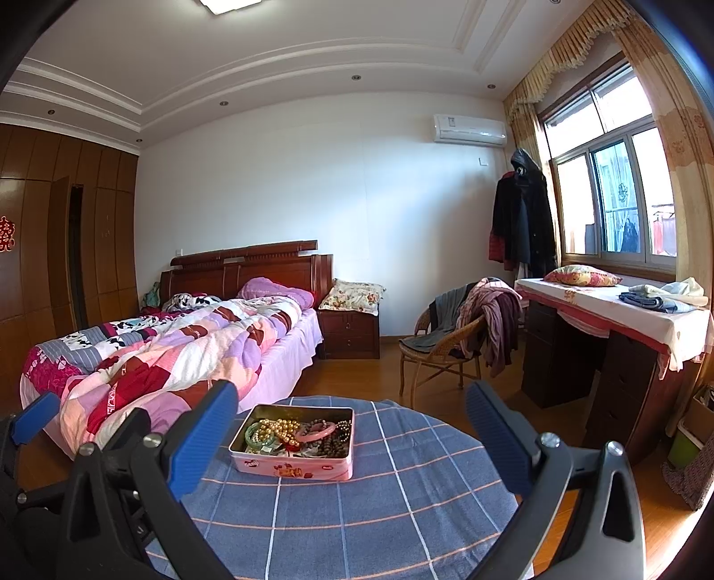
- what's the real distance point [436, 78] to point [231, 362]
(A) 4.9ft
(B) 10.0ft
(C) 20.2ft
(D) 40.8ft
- B
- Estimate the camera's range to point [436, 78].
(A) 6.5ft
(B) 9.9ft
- A
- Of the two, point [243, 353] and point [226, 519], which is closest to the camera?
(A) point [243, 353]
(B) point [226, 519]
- B
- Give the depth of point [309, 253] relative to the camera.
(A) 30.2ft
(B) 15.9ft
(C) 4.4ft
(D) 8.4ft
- D
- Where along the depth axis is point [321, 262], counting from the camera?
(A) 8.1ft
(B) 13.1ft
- A
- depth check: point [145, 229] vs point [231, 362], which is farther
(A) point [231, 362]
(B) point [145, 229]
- B
